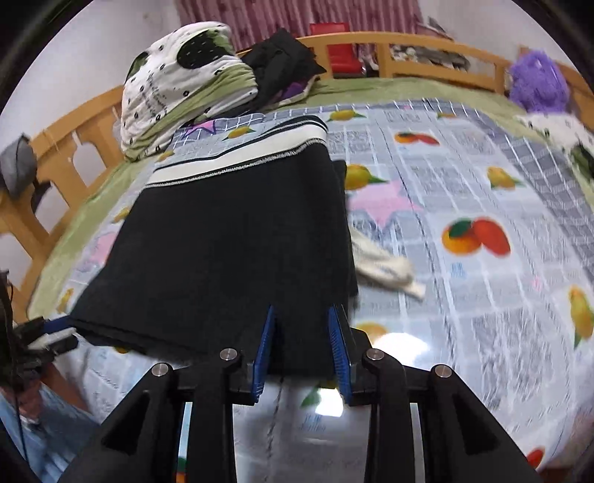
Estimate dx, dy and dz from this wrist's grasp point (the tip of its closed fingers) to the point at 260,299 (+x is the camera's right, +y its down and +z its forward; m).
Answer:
(-0.030, -0.005, 0.025)

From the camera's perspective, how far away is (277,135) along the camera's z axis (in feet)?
0.746

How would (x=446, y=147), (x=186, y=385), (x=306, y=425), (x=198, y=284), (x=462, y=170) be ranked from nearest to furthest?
1. (x=186, y=385)
2. (x=306, y=425)
3. (x=198, y=284)
4. (x=462, y=170)
5. (x=446, y=147)

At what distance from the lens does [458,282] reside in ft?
0.530

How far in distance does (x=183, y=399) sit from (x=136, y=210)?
31.1 centimetres

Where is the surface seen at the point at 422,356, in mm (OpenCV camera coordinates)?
(85, 73, 133)

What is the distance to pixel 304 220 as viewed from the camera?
17.6cm

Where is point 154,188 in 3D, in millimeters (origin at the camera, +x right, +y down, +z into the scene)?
(-224, -98, 286)

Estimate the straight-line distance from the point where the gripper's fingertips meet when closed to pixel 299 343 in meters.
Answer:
0.020

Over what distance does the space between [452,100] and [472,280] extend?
80.2cm

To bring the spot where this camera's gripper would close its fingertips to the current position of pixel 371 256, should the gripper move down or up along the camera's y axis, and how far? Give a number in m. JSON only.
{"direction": "up", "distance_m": 0.034}

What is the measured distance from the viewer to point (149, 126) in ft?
1.985

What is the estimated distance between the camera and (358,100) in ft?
1.843

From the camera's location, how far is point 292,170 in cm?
20.2

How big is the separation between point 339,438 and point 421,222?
209 millimetres

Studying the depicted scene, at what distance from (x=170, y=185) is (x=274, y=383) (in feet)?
0.926

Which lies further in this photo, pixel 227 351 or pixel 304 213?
pixel 304 213

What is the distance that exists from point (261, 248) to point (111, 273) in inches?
8.19

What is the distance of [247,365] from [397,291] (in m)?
0.138

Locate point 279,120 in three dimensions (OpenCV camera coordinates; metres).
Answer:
(-0.052, -0.317, 0.479)

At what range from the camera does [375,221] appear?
0.753 ft

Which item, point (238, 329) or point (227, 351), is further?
point (238, 329)

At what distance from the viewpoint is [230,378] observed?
6.8 centimetres

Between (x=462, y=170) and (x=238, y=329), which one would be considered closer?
(x=238, y=329)

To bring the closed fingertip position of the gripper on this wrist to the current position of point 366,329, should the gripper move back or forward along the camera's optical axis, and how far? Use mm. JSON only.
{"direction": "forward", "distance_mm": 29}

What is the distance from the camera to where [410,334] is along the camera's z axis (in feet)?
0.480

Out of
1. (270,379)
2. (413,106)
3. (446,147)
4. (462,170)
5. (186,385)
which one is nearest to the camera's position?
(186,385)
